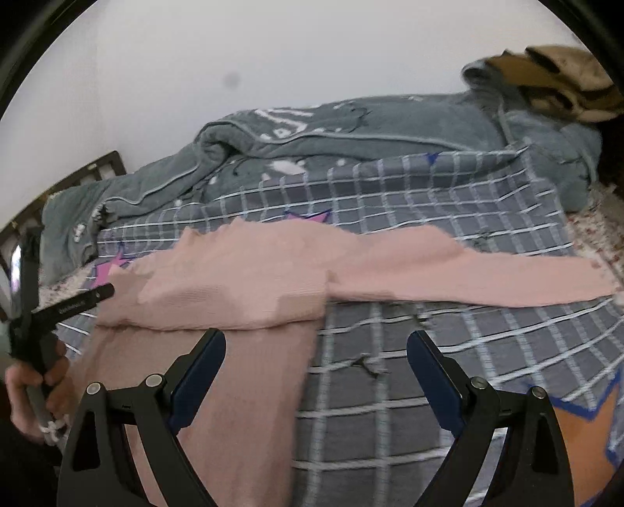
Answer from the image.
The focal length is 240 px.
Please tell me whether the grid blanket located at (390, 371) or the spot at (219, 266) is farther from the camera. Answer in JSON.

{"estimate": "spot at (219, 266)"}

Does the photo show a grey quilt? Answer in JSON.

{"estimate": true}

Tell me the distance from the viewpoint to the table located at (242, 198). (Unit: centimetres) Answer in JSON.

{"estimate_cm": null}

